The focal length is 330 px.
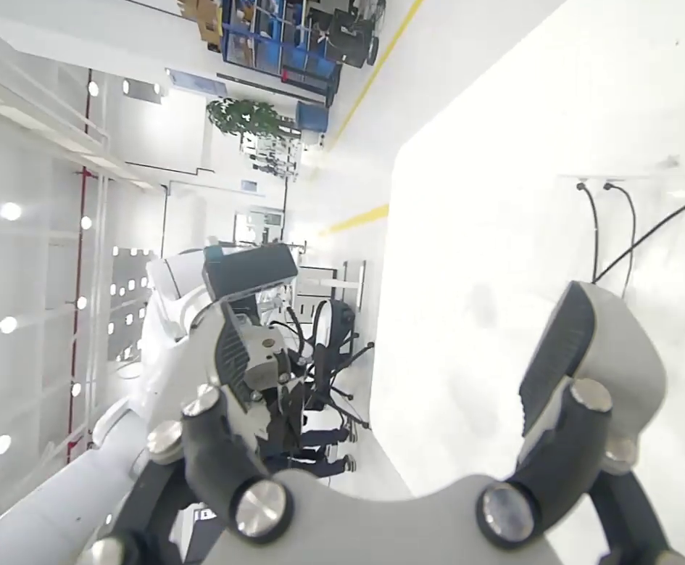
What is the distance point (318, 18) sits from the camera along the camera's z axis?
134.08 inches

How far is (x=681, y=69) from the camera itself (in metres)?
0.177

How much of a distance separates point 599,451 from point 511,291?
10.66 inches

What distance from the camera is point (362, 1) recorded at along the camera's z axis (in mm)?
3344

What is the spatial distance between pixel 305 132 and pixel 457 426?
564.7 centimetres

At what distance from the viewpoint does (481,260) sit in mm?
356

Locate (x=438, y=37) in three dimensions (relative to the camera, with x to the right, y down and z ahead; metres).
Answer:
(0.616, -1.541, 1.952)

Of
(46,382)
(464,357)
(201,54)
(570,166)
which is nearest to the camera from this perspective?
(570,166)

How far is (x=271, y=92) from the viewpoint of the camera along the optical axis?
15.809ft

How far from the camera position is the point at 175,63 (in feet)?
14.828

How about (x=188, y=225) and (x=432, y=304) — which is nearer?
(x=432, y=304)

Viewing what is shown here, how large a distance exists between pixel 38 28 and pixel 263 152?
2.883m

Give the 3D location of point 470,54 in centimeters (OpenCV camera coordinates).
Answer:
(67.9, -119.7, 160.2)

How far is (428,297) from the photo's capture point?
47.3cm

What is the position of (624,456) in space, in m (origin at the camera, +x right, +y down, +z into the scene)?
(0.066, 0.041, 0.067)

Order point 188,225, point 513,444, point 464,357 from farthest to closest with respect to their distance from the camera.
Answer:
point 188,225 > point 464,357 > point 513,444

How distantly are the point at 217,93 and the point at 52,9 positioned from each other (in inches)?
68.25

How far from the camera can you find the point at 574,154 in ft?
0.813

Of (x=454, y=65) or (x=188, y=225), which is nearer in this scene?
(x=454, y=65)

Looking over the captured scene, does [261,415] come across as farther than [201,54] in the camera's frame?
No

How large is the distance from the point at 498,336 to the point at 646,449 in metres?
0.149

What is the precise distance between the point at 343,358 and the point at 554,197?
2812mm

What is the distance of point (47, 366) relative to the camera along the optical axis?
5.483m
